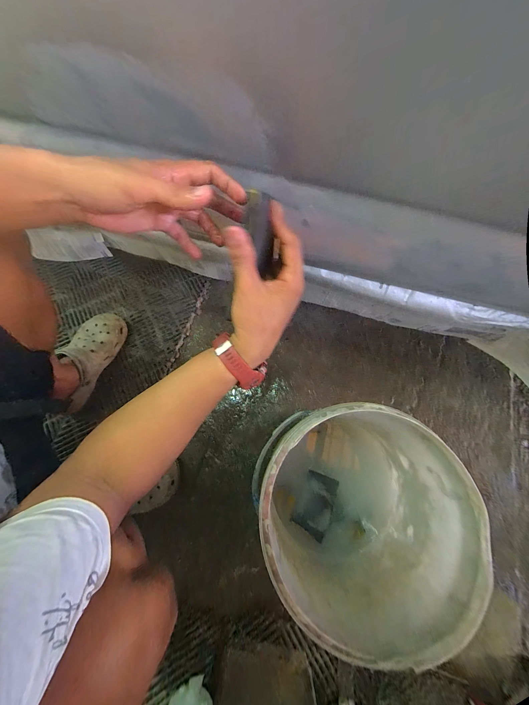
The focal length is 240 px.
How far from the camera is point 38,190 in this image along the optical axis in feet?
0.691

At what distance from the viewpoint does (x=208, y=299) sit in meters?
0.728

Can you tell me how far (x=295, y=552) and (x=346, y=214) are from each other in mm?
579

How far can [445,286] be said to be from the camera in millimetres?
403

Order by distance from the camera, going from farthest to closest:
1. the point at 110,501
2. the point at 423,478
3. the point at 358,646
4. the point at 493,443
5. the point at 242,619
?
the point at 493,443 > the point at 242,619 > the point at 423,478 > the point at 358,646 > the point at 110,501

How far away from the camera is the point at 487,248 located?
1.010 ft

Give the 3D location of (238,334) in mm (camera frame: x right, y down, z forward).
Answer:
(-29, -21, 267)

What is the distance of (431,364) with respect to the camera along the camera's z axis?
682mm

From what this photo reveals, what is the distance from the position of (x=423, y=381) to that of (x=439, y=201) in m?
0.528

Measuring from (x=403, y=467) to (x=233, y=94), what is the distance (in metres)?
0.600

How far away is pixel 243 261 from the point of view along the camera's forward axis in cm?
24.4

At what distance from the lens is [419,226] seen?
305mm

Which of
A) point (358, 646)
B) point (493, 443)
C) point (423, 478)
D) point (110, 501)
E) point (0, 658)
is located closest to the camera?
point (0, 658)

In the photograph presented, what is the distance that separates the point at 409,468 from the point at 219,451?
42.2cm

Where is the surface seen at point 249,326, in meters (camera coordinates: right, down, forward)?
(-0.016, -0.029, 0.261)

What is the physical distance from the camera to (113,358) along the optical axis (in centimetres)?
64.5

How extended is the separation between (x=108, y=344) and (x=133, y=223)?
45.7cm

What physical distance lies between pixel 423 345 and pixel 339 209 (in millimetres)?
554

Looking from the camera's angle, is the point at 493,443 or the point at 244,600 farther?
the point at 493,443

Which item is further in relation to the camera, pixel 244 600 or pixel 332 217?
pixel 244 600

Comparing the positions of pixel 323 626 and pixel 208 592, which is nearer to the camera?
pixel 323 626

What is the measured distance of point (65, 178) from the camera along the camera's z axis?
0.206 metres

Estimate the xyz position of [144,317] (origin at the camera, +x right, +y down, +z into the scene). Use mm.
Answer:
(-353, -103, 697)
